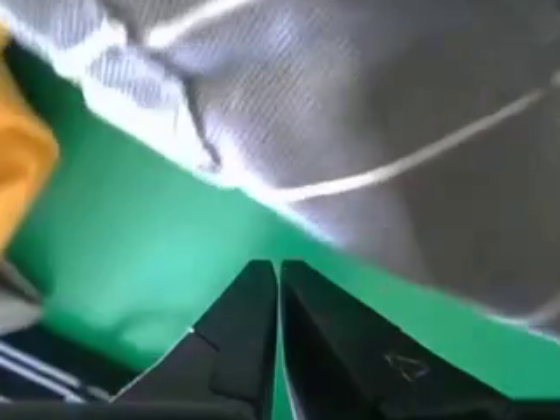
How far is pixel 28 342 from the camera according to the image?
0.947 ft

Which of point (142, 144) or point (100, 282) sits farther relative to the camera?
point (100, 282)

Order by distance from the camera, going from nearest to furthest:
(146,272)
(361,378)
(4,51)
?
(361,378)
(4,51)
(146,272)

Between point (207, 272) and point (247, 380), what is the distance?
0.579 feet

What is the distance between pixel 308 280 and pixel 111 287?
0.180 metres

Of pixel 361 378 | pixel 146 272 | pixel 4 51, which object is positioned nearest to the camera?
pixel 361 378

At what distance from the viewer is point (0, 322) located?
27.3cm

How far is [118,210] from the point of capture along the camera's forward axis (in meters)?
0.226

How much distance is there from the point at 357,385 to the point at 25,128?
171 mm

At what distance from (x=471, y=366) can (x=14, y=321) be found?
0.214 meters

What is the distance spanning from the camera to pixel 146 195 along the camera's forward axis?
0.219 metres

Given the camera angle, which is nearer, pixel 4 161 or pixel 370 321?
pixel 370 321

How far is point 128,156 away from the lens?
20.9cm

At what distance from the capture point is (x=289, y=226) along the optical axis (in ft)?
0.702

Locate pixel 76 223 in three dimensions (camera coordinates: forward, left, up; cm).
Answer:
(23.4, 8.7, -0.6)

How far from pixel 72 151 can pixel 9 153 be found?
23 mm

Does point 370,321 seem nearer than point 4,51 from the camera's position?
Yes

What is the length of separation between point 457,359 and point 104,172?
0.536 feet

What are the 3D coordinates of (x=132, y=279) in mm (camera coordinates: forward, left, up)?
(248, 66, -31)

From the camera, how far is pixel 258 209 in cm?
21.2

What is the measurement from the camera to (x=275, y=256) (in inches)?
8.88

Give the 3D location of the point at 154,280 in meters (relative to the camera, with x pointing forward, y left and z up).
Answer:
(0.246, 0.055, -0.031)

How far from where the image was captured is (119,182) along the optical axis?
21.7 centimetres
